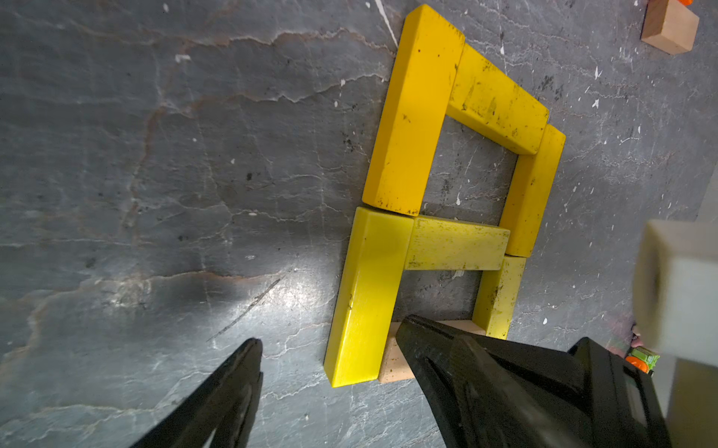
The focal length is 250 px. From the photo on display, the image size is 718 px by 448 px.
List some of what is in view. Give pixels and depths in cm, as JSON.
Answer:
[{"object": "tan block", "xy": [395, 364], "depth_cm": 15.0}]

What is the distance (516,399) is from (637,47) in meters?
0.350

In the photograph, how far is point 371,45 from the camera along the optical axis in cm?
12.0

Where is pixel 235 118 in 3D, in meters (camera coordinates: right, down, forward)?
(-0.049, -0.036, 0.101)

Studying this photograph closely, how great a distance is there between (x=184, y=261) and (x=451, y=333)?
0.122 m

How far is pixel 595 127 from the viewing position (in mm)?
234

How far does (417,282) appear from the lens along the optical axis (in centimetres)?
16.6

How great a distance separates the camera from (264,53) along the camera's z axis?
10.1cm

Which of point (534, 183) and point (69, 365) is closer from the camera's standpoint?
point (69, 365)

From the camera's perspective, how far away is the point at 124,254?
9.3 centimetres

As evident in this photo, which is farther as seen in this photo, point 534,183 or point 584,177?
point 584,177

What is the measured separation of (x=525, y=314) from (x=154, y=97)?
30.9 cm

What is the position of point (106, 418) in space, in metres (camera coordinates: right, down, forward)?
(-0.101, 0.077, 0.101)

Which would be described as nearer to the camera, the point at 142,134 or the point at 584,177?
the point at 142,134

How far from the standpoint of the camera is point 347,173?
12.8cm

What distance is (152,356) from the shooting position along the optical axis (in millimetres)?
104

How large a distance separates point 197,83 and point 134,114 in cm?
2.3

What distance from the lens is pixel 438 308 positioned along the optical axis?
7.13 inches
